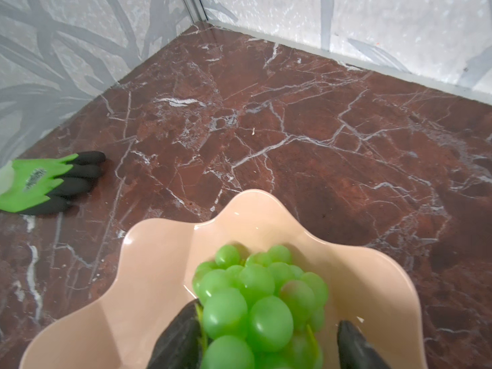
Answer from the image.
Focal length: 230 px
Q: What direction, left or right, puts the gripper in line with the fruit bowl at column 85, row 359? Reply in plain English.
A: To bring the tool in line with the fruit bowl at column 85, row 359, nudge it left.
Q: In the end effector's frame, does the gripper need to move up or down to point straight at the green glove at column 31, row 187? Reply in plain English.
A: For pointing at the green glove at column 31, row 187, the required vertical shift in the gripper's frame is down.
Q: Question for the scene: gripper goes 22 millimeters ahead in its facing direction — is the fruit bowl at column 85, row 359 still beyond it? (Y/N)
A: Y
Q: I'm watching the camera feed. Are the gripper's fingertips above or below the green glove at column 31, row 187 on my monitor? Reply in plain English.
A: In the frame, the gripper's fingertips are below the green glove at column 31, row 187.
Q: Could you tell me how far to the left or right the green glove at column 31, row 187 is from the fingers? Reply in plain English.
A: Measured sideways from the fingers, the position of the green glove at column 31, row 187 is 360 millimeters left.
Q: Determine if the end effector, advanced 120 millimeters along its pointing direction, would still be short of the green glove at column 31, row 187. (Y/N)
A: Y
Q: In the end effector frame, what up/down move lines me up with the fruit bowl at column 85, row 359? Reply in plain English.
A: The up/down move of the end effector in its own frame that lines it up with the fruit bowl at column 85, row 359 is 80 millimeters down.
